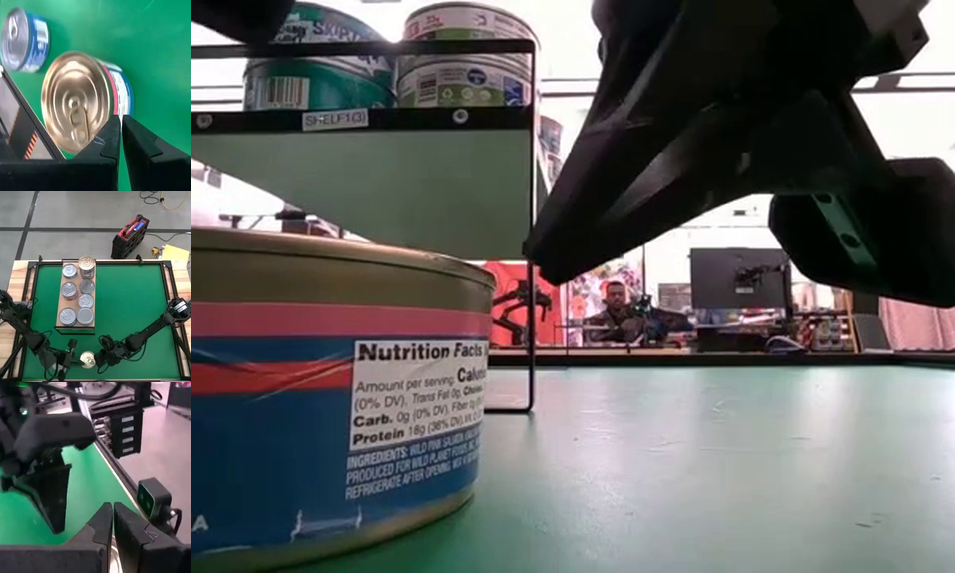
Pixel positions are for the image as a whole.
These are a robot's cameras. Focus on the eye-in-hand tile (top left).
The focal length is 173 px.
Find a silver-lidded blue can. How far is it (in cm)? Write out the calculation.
Location: (23, 39)
Opposite edges: (20, 71), (28, 13)
Size in the image = √((28 − 20)² + (71 − 13)²) = 59 px
Real size ≈ 7.6 cm
Distance = focal length × real size ÷ size in the image = 173 × 7.6 ÷ 59 = 22.3 cm
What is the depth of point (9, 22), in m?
0.244
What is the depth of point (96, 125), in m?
0.129
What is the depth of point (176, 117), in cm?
13.8
